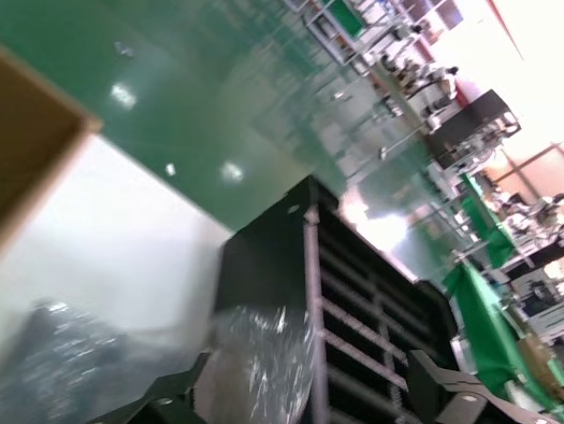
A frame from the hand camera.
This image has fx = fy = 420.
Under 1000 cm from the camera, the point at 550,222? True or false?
True.
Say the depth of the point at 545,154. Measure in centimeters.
756.5 cm.
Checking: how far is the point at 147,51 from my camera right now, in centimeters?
224.4 cm.
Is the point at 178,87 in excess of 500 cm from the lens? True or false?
False.
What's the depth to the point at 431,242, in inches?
185.9 in.
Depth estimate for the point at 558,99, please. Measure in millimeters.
7237 mm.
